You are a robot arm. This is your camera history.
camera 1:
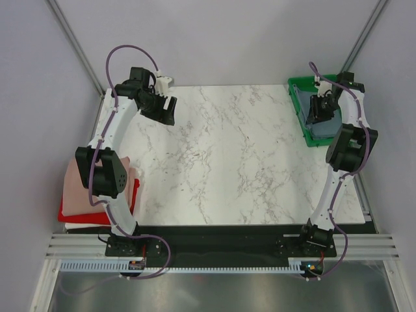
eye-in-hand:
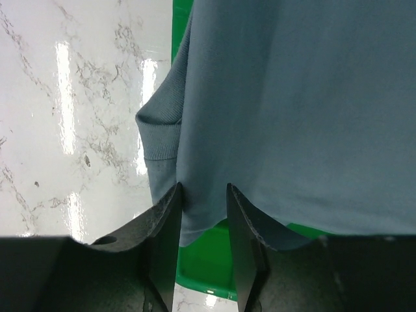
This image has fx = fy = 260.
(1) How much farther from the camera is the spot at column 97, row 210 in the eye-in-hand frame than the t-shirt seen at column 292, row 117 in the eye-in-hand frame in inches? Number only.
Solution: 3.8
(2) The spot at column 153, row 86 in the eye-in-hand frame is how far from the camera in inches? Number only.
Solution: 8.0
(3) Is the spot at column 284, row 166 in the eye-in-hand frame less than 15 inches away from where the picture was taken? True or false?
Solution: true
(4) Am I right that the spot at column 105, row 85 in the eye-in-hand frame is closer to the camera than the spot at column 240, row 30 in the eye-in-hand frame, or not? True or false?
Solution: false
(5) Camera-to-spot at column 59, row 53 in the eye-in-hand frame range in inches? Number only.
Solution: 8.3
